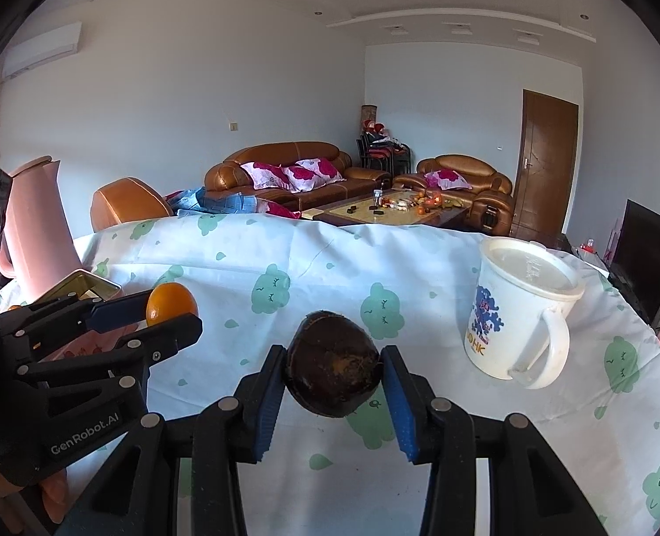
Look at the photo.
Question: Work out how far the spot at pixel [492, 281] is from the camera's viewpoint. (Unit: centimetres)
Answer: 16.8

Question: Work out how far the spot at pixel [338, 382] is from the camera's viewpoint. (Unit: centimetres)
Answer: 9.9

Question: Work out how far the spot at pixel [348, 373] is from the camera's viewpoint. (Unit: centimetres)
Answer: 10.1

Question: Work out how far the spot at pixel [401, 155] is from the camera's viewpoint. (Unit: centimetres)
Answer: 370.5

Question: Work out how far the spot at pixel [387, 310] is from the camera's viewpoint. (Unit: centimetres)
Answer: 27.0

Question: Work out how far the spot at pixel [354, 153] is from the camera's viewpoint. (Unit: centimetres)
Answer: 413.5

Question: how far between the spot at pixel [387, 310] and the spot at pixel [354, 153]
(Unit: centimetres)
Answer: 432.8

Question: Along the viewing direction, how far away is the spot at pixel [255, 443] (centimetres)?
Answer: 6.0

